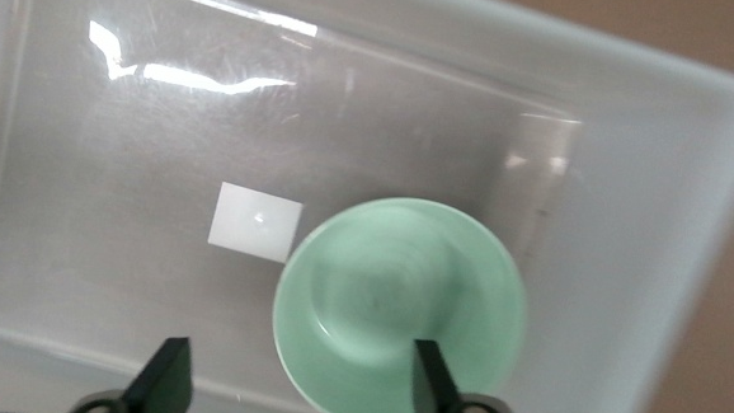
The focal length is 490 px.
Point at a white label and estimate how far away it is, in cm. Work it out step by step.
Position in the image: (254, 220)
Edge pixels: (215, 212), (295, 235)
Apparent span = √((295 - 215)² + (235 - 212)²) = 83 px
Real span ≈ 4.6 cm
Distance = focal length · real span / apparent span = 490 · 4.6 / 83 = 27.2 cm
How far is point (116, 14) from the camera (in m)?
0.247
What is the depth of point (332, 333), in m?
0.285
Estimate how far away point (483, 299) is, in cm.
25.6
